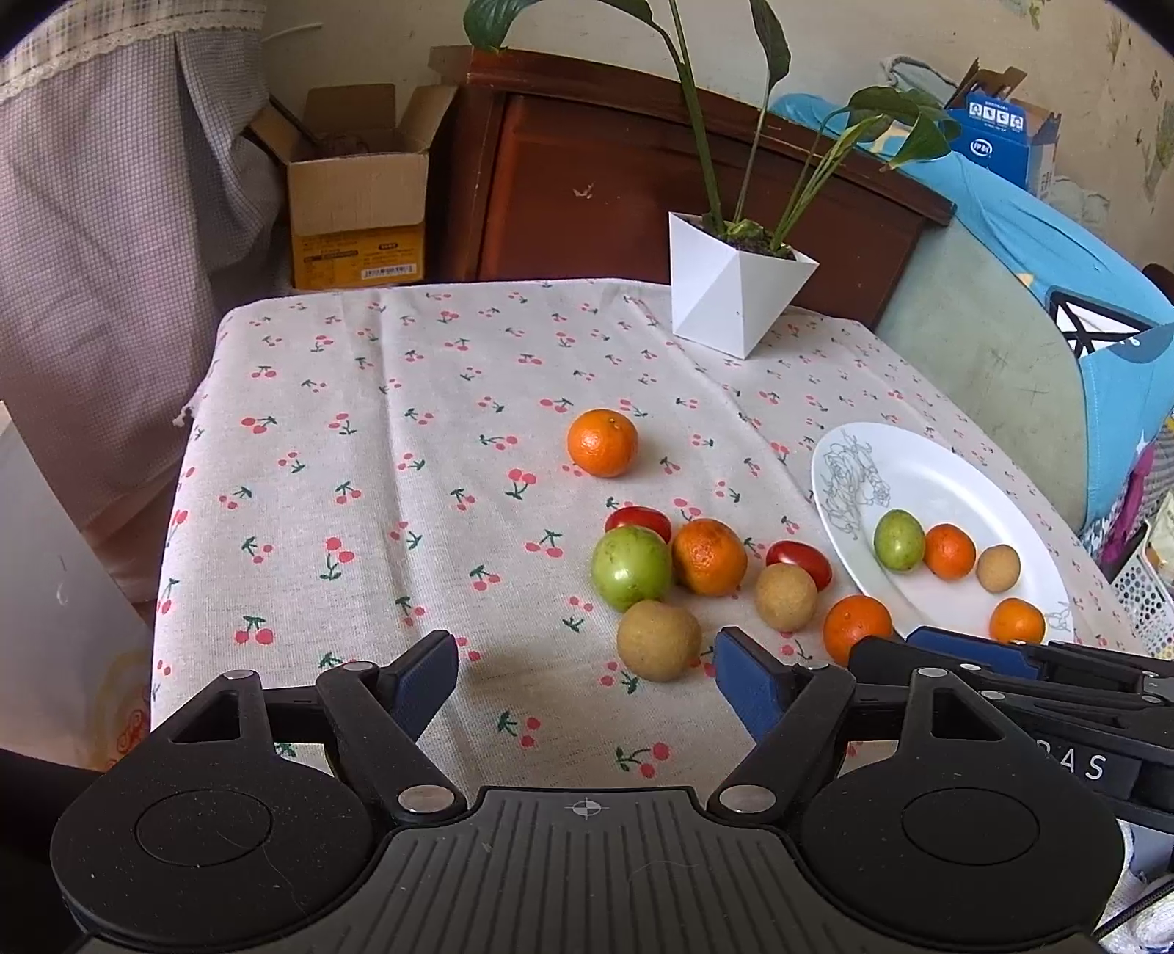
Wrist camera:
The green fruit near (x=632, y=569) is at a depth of 18.7 centimetres.
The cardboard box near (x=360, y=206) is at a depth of 39.6 centimetres.
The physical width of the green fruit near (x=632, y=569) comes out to 2.9 centimetres.
